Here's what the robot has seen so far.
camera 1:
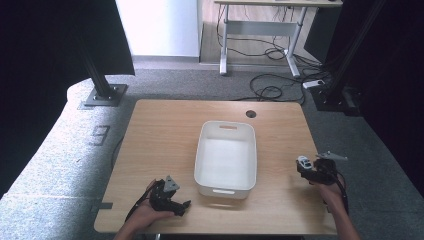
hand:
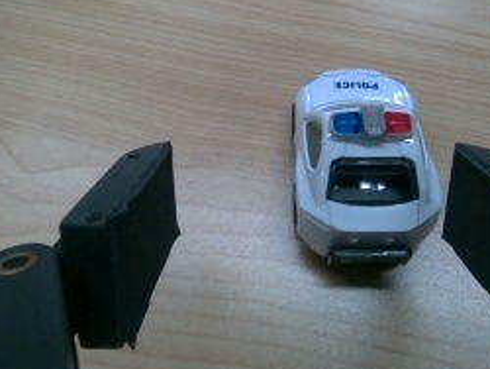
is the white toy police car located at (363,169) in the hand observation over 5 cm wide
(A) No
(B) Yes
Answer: A
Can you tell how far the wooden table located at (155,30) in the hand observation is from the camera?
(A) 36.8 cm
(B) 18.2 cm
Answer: B
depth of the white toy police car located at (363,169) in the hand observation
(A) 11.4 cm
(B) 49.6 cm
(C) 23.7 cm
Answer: A
